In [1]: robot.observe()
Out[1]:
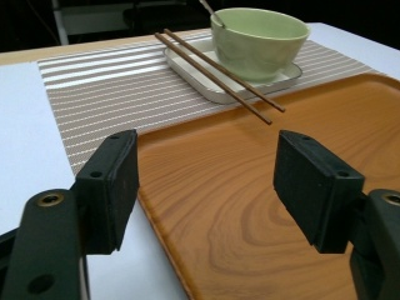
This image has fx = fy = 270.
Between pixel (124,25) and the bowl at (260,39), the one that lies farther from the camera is pixel (124,25).
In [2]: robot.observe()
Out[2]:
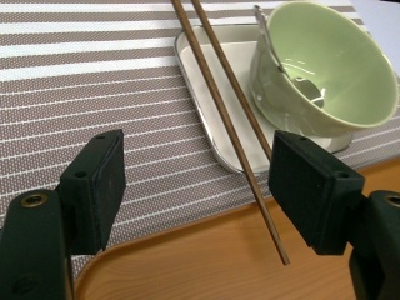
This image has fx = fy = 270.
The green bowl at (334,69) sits 27.1 cm from the camera.
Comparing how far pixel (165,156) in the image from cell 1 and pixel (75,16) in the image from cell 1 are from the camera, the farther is pixel (75,16) in the image from cell 1.
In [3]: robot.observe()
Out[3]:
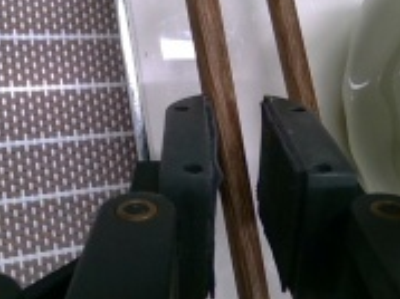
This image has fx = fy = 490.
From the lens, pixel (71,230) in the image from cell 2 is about 7.2 cm away.
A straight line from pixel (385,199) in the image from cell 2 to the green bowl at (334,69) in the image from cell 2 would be 23.1 cm long.
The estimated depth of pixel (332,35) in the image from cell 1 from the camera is 54.3 cm.
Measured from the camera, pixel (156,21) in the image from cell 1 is 122.6 cm away.
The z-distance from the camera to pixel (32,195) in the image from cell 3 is 10.8 cm.
